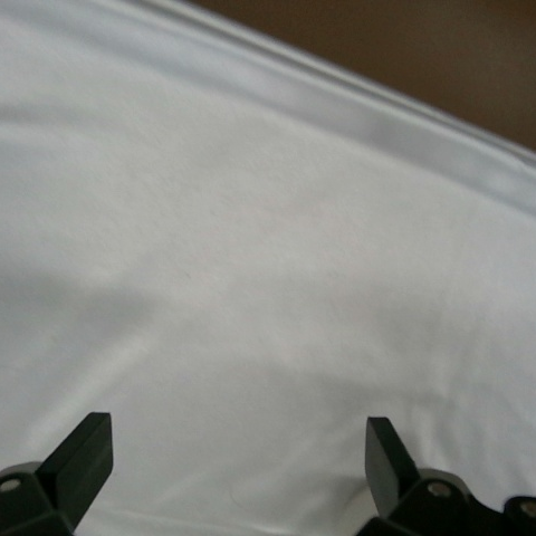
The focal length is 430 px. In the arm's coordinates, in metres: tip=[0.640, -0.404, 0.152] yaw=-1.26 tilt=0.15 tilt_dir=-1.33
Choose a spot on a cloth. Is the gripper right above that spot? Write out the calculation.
Cloth: at (185, 229)
Spot straight below the gripper: (221, 338)
Error right in the picture ~ -0.023 m
Error up in the picture ~ 0.079 m
Picture right, in the arm's axes = (cos(yaw), sin(yaw)) = (cos(-1.26), sin(-1.26)) = (0.306, -0.952)
Picture up, in the arm's axes = (-sin(yaw), cos(yaw)) = (0.952, 0.306)
Move = error right * picture right + error up * picture up = -0.023 * (0.306, -0.952) + 0.079 * (0.952, 0.306) = (0.068, 0.046) m
Goal = tip + move = (0.640, -0.404) + (0.068, 0.046) = (0.708, -0.358) m
Length of the move = sqrt(0.068**2 + 0.046**2) = 0.082 m
Lined up (within 0.02 m)? 0.082 >= 0.02, so no
